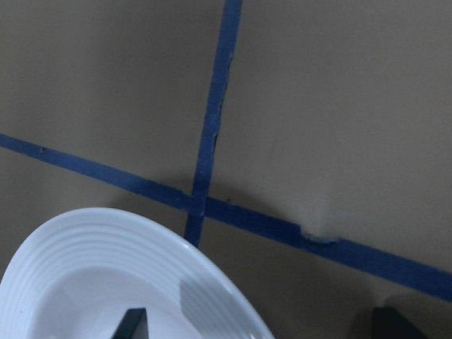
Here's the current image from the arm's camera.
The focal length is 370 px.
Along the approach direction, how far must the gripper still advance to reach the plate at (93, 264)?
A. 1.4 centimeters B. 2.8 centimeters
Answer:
B. 2.8 centimeters
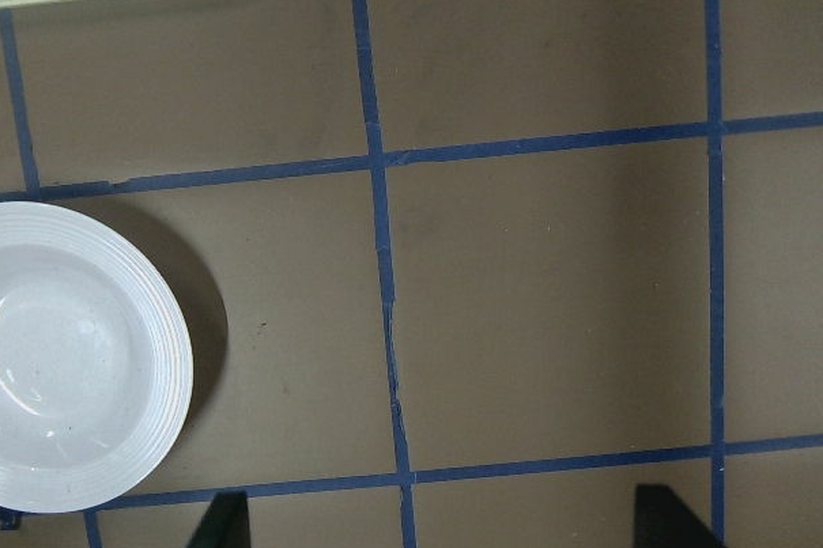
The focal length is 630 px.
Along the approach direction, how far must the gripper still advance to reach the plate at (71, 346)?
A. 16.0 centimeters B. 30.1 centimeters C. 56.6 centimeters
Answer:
B. 30.1 centimeters
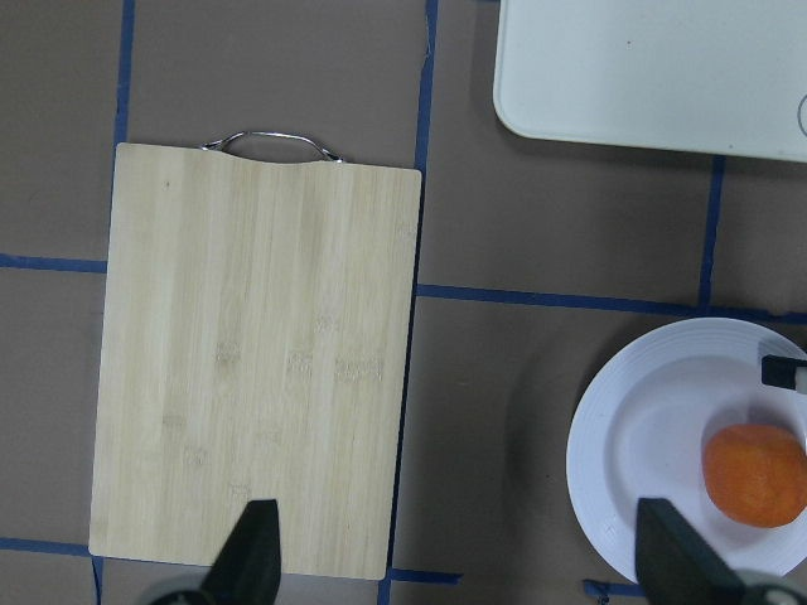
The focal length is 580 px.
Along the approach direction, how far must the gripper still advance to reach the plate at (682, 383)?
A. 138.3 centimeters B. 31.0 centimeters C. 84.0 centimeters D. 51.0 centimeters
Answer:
B. 31.0 centimeters
